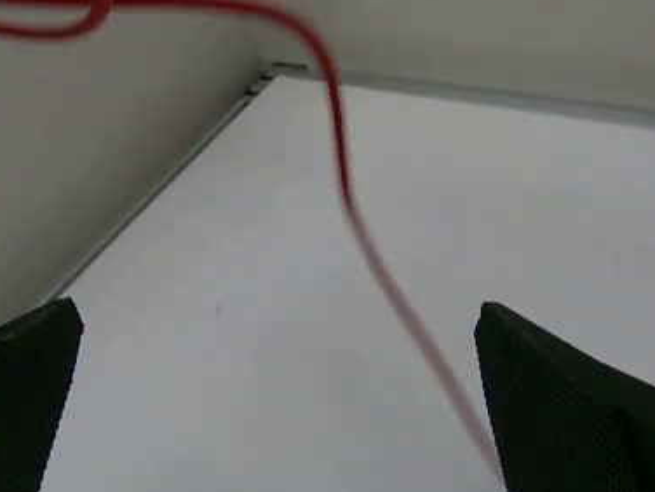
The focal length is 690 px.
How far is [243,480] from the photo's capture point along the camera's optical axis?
42.2 centimetres

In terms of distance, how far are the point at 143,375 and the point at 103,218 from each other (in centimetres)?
22.4

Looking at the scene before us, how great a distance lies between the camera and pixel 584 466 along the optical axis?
0.098m

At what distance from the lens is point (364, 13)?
650 millimetres

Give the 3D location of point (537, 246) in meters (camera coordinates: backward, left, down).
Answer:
(-0.486, -0.147, 0.001)

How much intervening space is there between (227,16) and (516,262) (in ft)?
1.405

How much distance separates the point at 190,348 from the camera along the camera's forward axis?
1.667ft

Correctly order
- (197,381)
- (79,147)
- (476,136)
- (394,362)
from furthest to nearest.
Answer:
(79,147), (476,136), (197,381), (394,362)

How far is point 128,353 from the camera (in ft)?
1.708

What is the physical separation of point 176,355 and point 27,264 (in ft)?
0.678

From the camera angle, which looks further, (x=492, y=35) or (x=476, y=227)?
(x=492, y=35)

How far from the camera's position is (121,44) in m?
0.632

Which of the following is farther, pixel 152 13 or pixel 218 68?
pixel 218 68

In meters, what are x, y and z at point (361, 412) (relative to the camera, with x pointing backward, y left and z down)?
(-0.432, -0.021, 0.104)

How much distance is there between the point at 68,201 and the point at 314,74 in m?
0.288

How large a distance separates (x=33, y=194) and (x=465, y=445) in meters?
0.430

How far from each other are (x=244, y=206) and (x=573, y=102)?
297mm

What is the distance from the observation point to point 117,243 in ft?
2.023

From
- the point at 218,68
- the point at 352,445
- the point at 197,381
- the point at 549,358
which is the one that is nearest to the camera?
the point at 549,358

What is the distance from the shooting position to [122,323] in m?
0.544

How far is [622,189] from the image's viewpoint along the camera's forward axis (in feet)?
1.643

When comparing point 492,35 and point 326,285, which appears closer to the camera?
point 326,285

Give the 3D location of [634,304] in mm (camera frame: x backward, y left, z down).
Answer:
(-434, -192, 36)
